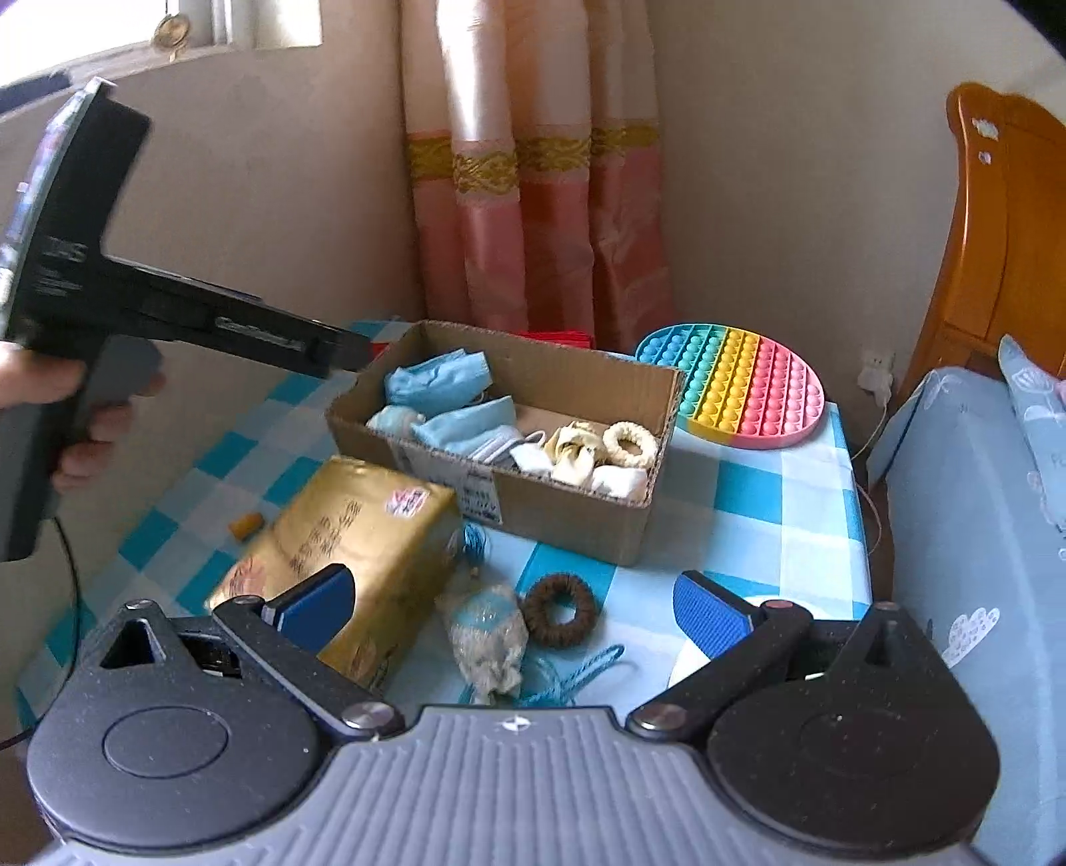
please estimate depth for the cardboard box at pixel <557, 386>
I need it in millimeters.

401 mm

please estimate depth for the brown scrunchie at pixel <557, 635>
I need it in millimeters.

261 mm

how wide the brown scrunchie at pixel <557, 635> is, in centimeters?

4.2 cm

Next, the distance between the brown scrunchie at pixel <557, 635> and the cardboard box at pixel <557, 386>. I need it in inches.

8.3 in

